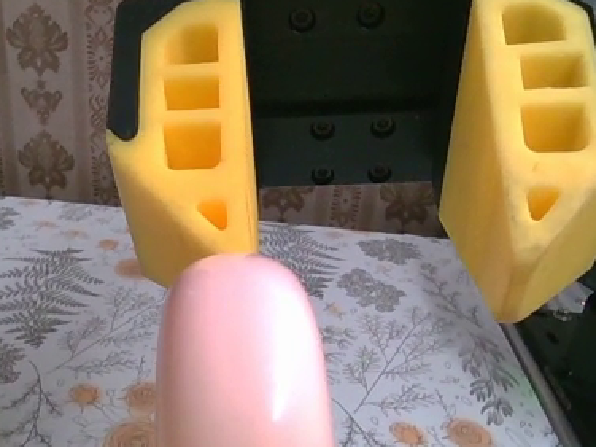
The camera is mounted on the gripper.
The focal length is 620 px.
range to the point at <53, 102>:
0.68 meters.
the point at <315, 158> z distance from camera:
0.17 meters.
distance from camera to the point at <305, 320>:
0.07 meters.
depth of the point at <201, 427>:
0.06 meters.
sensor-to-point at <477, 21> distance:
0.12 meters.
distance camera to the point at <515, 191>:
0.11 meters.
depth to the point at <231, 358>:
0.06 meters.
